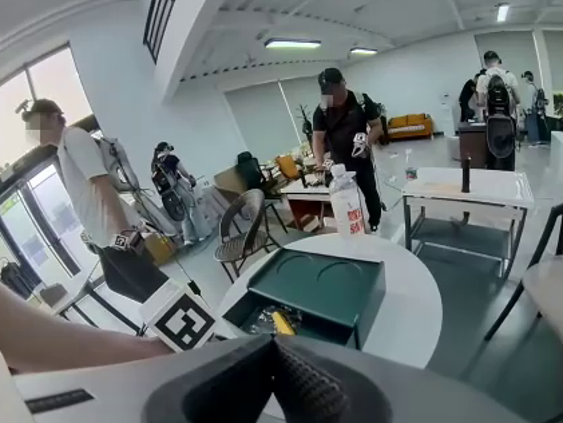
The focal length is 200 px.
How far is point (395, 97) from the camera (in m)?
4.42
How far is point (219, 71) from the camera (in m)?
3.33
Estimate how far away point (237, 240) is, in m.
1.51
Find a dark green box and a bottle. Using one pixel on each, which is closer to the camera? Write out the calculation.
Dark green box: at (322, 292), depth ≈ 34.2 cm
Bottle: at (352, 206), depth ≈ 42.3 cm
Compare the depths: 34.2 < 42.3
Closer: dark green box
